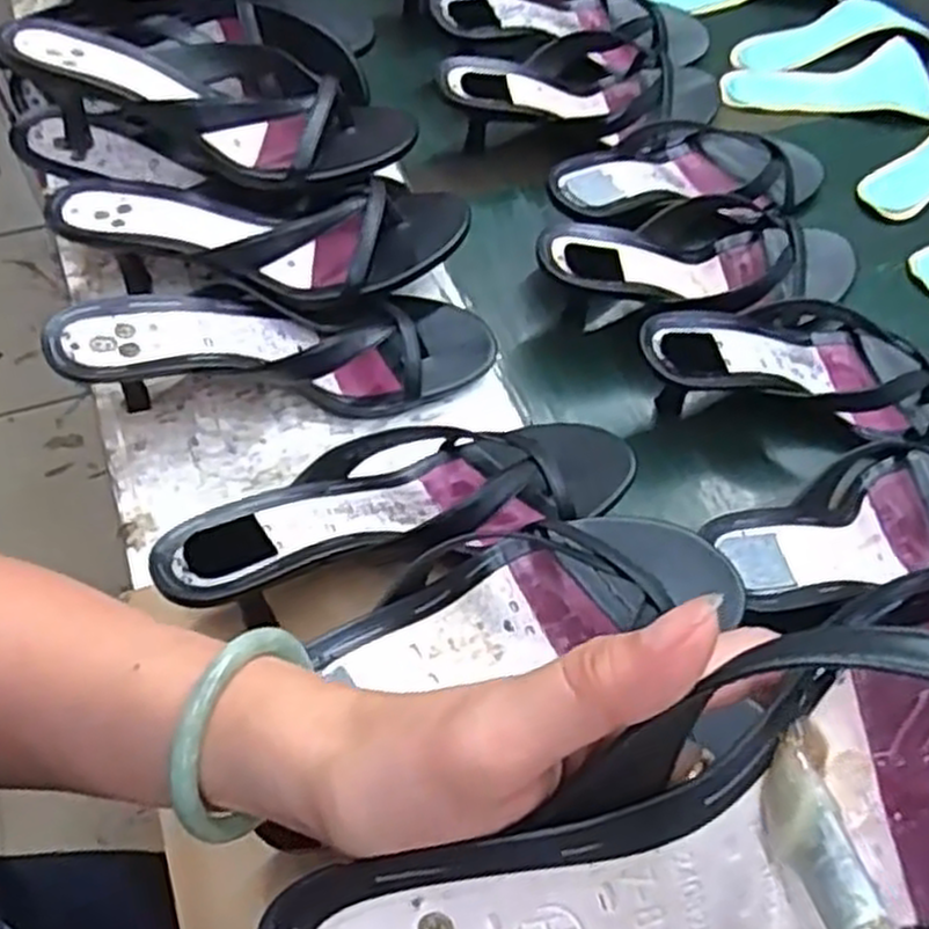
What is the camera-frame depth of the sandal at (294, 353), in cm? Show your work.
Edges: (44, 356), (496, 356)
True size parallel to the image plane ~ 25.6 cm
Size in the image = 496 - 44 = 452 px
Focal length ~ 900 px
Distance = focal length * true size / size in the image = 900 * 25.6 / 452 = 51.0 cm
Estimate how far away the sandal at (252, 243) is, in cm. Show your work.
Edges: (48, 224), (469, 224)
True size parallel to the image plane ~ 24.8 cm
Size in the image = 469 - 48 = 421 px
Distance = focal length * true size / size in the image = 900 * 24.8 / 421 = 53.0 cm
